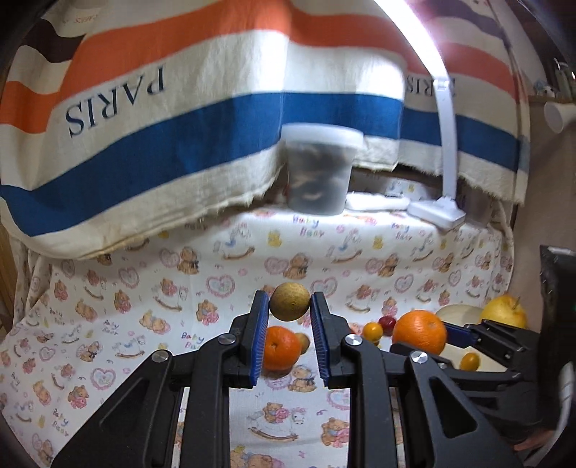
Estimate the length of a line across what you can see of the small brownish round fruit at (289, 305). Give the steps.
Real span ≈ 2.2 cm
Opposite edges: (289, 282), (289, 321)
Span in pixels = 321 - 282 = 39 px
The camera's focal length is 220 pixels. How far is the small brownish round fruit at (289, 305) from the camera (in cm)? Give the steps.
Depth = focal length × real span / span in pixels = 220 × 2.2 / 39 = 12.4 cm
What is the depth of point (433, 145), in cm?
30.1
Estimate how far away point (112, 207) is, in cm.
17.3
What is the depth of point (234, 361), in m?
0.07
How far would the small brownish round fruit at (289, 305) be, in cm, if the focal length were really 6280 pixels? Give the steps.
Depth = focal length × real span / span in pixels = 6280 × 2.2 / 39 = 354.3 cm
